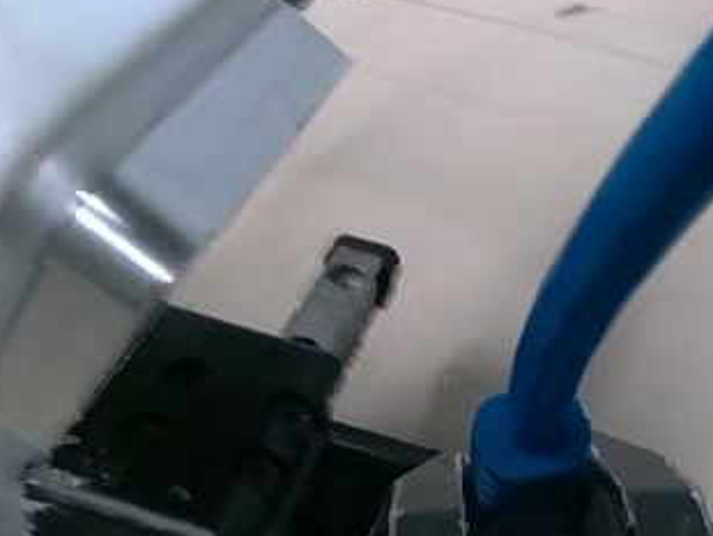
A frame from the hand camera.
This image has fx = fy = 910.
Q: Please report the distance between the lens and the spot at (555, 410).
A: ~7.5 cm
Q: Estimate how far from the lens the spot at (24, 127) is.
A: ~7.3 cm
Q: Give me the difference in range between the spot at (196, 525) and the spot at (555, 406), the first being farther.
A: ~3.3 cm
